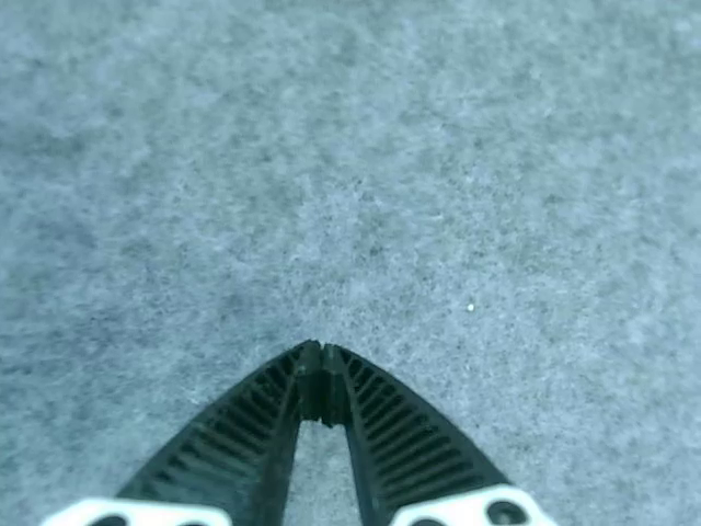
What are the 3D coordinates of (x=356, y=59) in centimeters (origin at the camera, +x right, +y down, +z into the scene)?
(-0.2, -7.2, 17.4)

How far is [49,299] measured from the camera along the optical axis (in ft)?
0.555

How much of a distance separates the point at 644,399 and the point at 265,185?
5.95 inches

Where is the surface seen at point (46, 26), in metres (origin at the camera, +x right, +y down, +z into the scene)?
(-0.111, -0.083, 0.172)

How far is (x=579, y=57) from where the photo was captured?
0.576ft

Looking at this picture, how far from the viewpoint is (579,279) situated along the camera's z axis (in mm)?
173

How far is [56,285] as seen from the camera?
170mm

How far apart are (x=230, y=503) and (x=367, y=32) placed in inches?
6.13

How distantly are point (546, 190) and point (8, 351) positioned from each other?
0.193 meters

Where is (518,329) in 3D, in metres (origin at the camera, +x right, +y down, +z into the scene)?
(0.054, 0.022, 0.172)

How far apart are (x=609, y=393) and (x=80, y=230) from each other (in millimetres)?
191

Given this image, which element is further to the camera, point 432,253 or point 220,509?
point 432,253

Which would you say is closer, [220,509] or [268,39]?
[220,509]

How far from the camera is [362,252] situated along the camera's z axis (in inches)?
6.82

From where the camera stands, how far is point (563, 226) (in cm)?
17.3

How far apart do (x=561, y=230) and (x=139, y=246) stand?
14.7cm

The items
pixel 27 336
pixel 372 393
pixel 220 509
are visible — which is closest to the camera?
pixel 220 509

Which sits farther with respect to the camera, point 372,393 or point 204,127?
point 204,127

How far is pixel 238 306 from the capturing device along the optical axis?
0.171 m

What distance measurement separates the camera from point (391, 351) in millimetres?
171

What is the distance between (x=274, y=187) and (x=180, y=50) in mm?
58

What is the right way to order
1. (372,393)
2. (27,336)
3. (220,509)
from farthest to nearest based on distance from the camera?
(27,336), (372,393), (220,509)

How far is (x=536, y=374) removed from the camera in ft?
0.561
